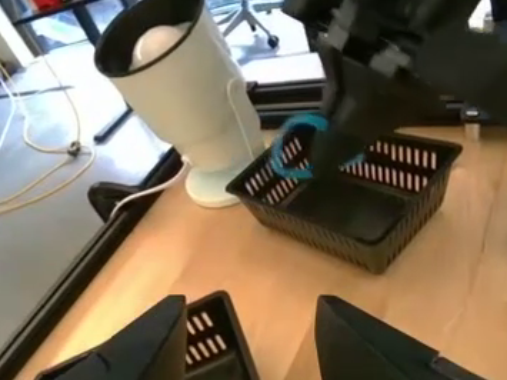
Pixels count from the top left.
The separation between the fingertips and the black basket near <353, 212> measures 32 cm.
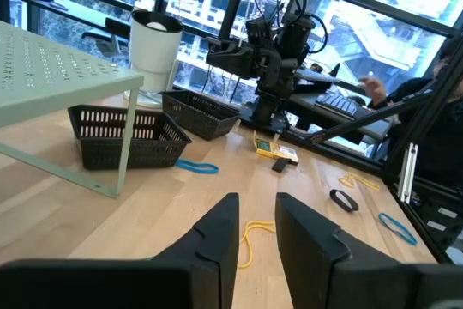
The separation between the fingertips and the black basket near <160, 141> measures 31 cm.
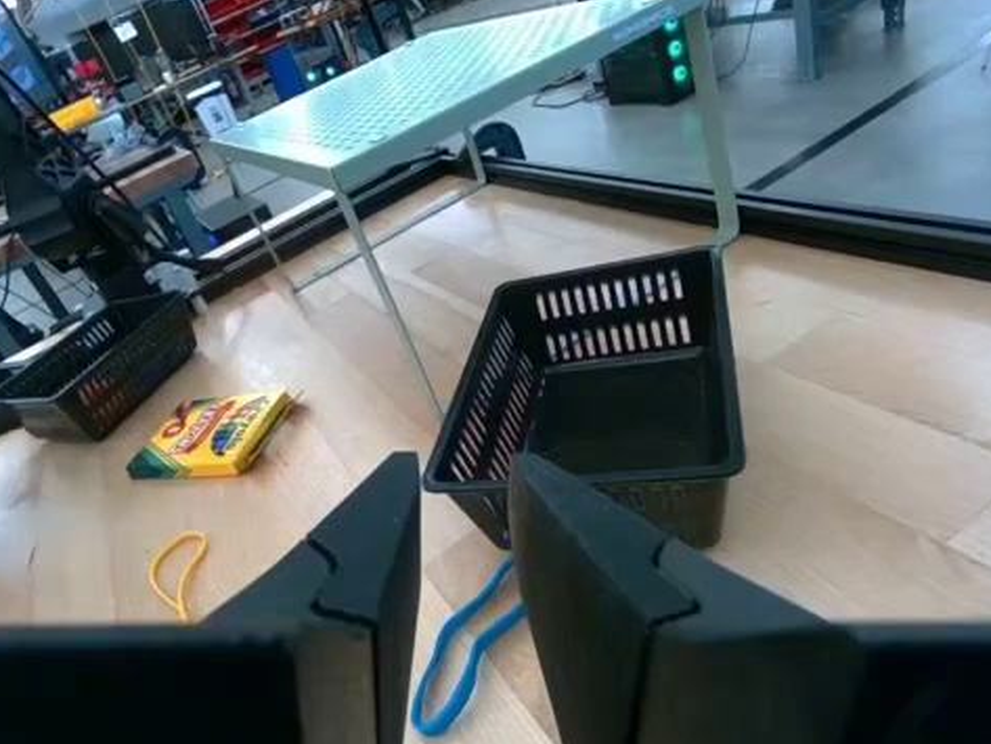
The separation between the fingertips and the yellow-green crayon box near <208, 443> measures 36 cm.
